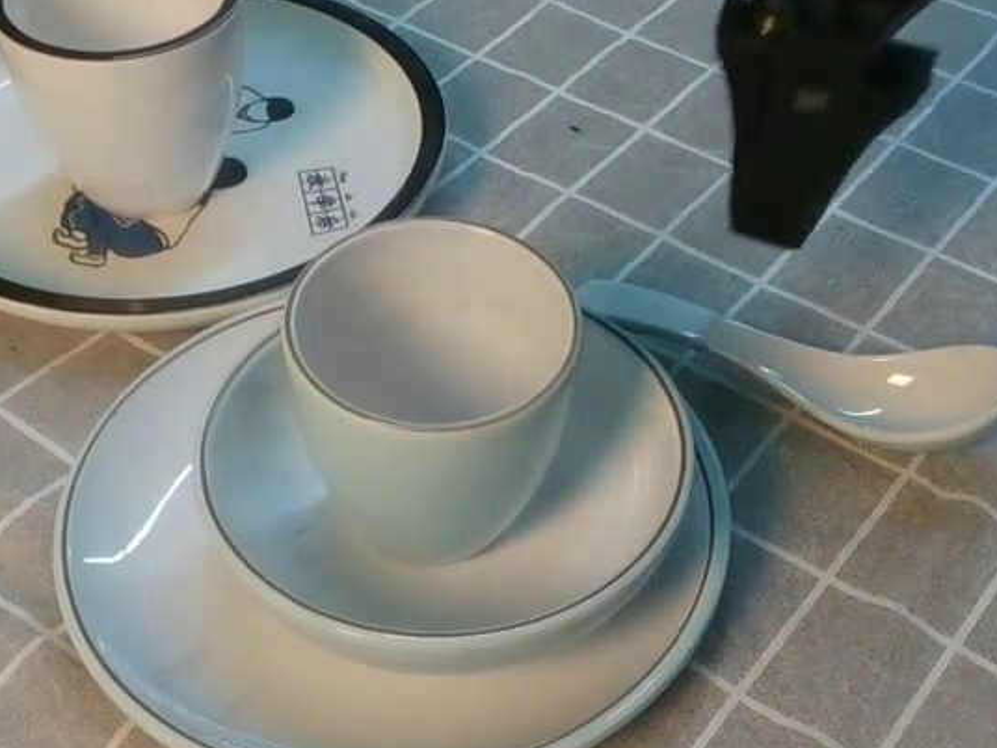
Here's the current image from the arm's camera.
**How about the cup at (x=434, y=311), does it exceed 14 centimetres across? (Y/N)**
N.

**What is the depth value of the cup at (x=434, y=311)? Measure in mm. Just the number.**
434

